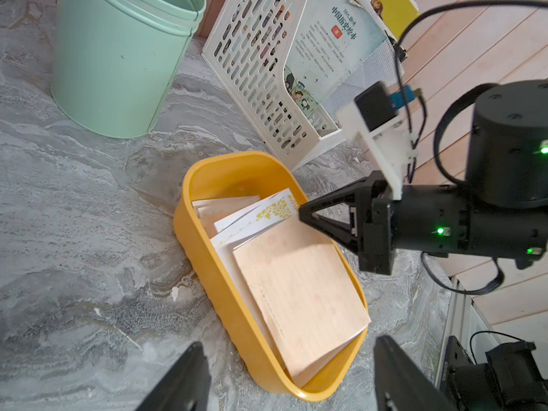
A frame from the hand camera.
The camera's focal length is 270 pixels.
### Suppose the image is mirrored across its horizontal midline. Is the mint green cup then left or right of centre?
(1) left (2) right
(1) left

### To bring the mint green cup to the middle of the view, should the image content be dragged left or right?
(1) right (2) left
(1) right

